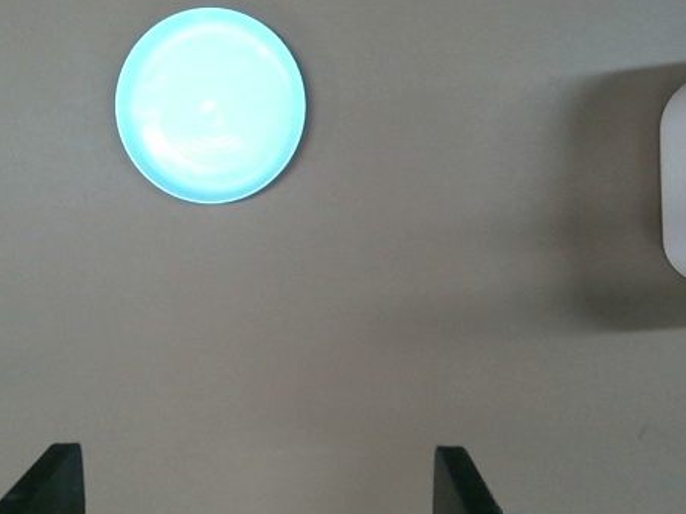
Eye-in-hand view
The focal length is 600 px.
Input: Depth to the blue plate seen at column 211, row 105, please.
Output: 577 millimeters
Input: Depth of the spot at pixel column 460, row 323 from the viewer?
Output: 620 millimeters
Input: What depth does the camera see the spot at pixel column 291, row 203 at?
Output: 599 millimeters
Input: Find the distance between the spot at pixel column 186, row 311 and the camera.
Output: 611 millimeters
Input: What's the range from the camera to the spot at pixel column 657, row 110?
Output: 596 millimeters
